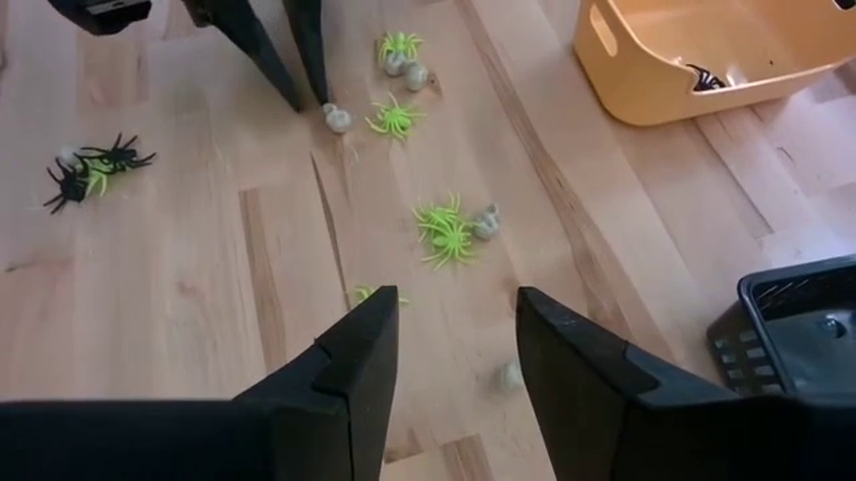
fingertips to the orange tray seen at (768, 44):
213 millimetres to the right, then 74 millimetres up, then 212 millimetres forward
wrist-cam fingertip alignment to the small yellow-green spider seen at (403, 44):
25 millimetres to the left, then 73 millimetres up
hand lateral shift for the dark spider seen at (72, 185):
206 millimetres to the left
